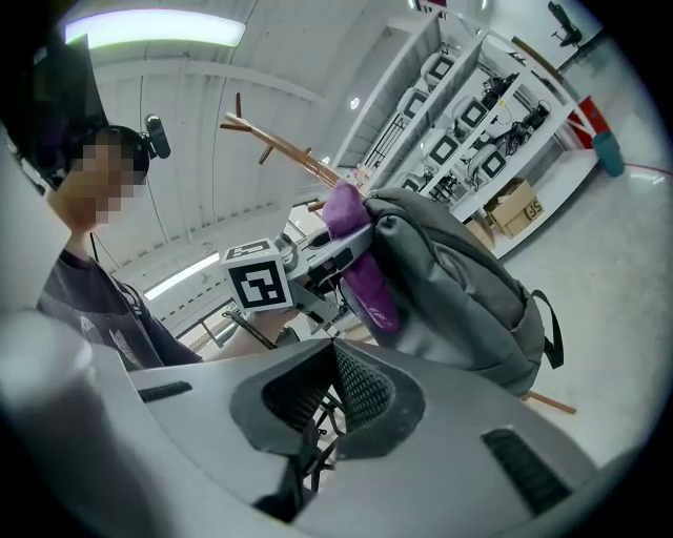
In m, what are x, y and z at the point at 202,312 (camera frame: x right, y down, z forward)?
(-3.058, 1.103, 2.982)

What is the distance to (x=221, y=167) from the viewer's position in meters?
1.503

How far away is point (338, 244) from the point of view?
192 mm

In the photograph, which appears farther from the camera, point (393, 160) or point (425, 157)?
point (393, 160)

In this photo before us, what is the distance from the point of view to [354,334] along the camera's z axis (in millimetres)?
2921

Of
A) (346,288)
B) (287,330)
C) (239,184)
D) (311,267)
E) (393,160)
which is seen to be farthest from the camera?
(239,184)

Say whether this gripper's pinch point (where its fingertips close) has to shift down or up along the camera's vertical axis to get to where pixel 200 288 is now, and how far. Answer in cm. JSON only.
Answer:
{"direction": "down", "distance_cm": 45.5}

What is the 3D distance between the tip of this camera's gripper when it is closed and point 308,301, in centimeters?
9.0

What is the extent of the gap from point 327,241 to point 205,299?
13.770 ft

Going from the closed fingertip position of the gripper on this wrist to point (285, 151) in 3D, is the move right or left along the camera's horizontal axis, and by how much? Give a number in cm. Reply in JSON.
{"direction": "left", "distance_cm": 12.4}

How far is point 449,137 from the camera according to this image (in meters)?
0.910

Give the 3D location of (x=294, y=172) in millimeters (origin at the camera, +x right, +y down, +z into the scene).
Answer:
(-699, -1633, 2542)

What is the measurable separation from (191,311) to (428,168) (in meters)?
4.771

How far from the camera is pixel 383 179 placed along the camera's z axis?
1.617 metres

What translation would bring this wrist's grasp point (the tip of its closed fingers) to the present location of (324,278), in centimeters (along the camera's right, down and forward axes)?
(-0.6, -3.5, 9.3)

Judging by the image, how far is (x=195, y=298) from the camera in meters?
2.880

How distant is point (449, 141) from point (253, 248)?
1615mm

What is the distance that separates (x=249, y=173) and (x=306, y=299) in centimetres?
249.5

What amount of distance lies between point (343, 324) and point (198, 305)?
3428 mm

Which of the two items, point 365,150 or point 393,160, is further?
point 365,150

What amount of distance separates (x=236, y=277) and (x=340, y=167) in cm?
180.0

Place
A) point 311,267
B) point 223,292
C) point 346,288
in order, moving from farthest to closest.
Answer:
point 223,292 → point 346,288 → point 311,267

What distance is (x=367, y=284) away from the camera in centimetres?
20.9

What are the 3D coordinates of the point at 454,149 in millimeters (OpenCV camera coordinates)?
(980, -942, 940)

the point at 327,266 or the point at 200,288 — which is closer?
the point at 327,266

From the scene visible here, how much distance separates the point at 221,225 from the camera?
2.125 m

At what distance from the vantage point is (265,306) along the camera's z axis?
17.0 cm
